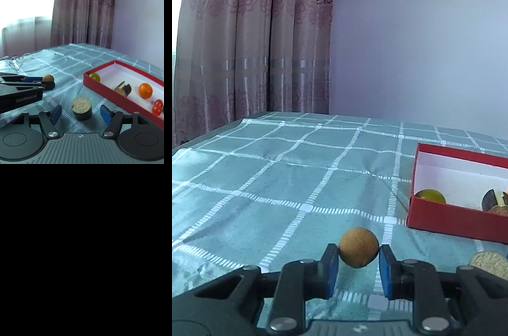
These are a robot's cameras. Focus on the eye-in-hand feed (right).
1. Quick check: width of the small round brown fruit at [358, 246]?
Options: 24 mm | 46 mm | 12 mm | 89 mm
24 mm
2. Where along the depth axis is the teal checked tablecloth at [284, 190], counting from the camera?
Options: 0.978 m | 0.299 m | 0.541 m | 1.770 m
0.299 m
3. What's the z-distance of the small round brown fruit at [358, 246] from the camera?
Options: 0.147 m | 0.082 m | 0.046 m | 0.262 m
0.147 m
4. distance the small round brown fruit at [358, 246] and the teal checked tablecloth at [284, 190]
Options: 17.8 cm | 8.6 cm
17.8 cm
